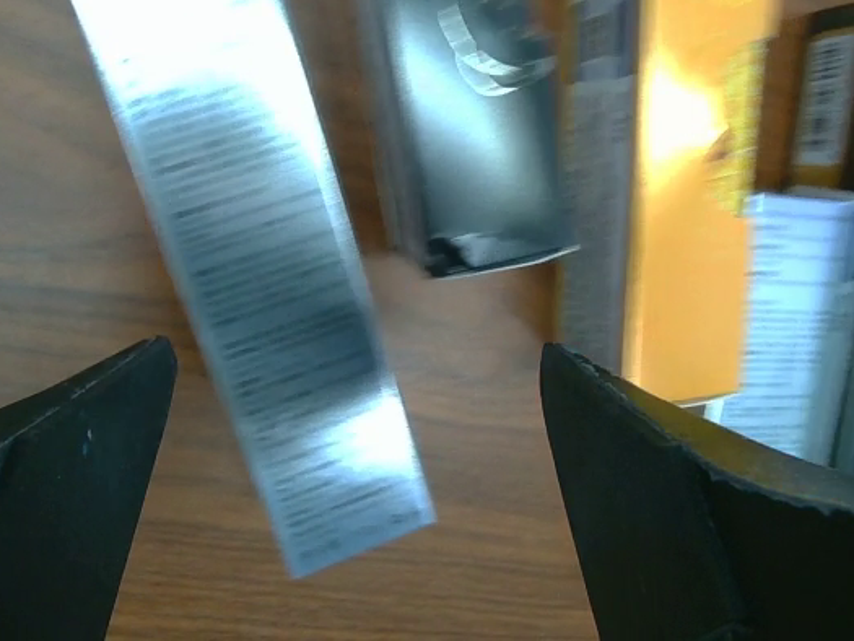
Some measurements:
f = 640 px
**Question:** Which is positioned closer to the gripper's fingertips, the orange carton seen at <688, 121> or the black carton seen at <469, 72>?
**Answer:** the black carton

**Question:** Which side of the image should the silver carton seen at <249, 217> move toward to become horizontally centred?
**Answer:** right

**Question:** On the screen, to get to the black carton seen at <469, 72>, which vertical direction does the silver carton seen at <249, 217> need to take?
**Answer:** up

